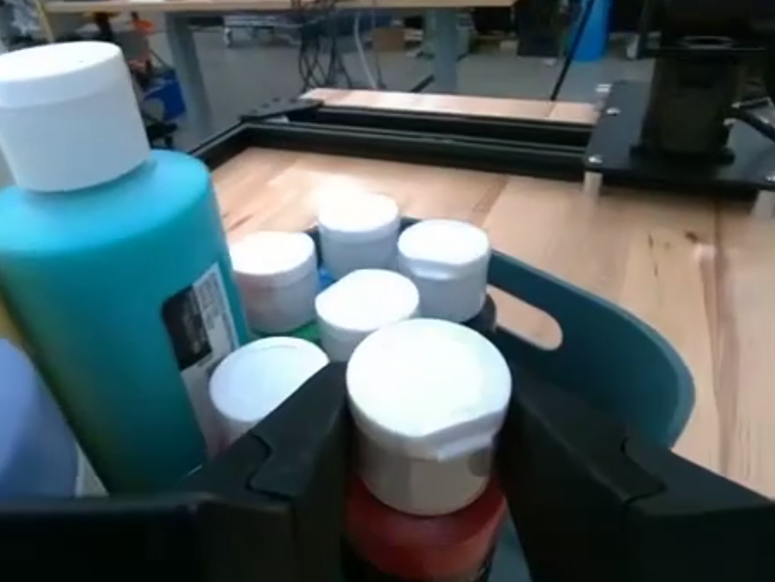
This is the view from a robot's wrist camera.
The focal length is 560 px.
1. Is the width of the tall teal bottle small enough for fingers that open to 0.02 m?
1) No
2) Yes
1
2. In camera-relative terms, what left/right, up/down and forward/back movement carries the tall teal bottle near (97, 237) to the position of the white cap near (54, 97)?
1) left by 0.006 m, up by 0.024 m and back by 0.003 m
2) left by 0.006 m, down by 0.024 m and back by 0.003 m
1
